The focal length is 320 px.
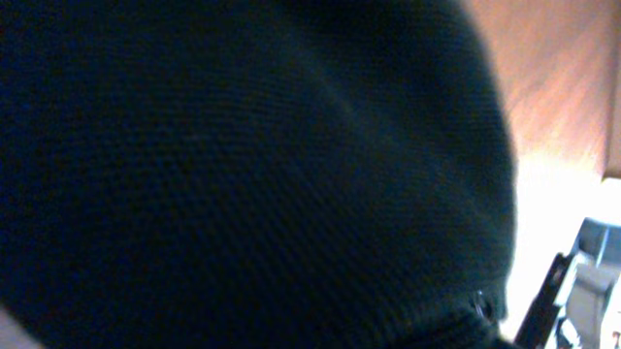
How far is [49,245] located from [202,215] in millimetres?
30

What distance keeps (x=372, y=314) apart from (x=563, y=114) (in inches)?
19.64

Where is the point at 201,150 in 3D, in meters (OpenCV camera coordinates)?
(-0.023, -0.005, 0.066)

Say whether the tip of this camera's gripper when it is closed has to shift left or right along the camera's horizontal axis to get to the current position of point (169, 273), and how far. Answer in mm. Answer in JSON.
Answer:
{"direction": "left", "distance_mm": 26}

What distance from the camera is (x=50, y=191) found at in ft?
0.20

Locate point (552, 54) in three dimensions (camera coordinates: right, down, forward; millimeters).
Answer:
(276, -138, 357)

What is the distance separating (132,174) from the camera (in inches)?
2.43

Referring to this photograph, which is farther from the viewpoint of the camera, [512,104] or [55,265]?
[512,104]

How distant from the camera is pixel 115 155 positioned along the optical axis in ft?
0.20

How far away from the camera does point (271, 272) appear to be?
0.200 feet

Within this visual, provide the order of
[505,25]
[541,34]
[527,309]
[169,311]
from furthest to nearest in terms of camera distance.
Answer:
1. [527,309]
2. [541,34]
3. [505,25]
4. [169,311]

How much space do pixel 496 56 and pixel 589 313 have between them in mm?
445

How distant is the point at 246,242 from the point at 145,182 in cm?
2.3

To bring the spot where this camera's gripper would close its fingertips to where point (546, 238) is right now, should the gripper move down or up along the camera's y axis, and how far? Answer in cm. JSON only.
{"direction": "down", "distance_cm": 6.0}

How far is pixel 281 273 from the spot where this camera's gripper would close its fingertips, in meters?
0.04

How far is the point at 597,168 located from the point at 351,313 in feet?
2.65

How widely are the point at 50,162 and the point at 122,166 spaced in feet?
0.05

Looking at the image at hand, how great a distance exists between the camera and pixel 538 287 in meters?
0.46

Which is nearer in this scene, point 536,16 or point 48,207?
point 48,207

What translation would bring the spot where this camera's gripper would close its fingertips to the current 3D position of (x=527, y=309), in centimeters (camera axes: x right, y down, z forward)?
(30.8, 15.8, 34.8)

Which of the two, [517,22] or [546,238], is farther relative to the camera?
[546,238]

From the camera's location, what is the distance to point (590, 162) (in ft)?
1.91

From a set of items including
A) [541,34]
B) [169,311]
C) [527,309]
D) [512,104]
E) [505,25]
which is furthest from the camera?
[527,309]

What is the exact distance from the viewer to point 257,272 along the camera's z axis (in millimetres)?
60

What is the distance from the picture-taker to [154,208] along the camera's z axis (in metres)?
0.06

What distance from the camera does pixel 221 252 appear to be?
60mm

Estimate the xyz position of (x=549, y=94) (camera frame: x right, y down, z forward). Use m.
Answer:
(0.284, -0.096, 0.372)
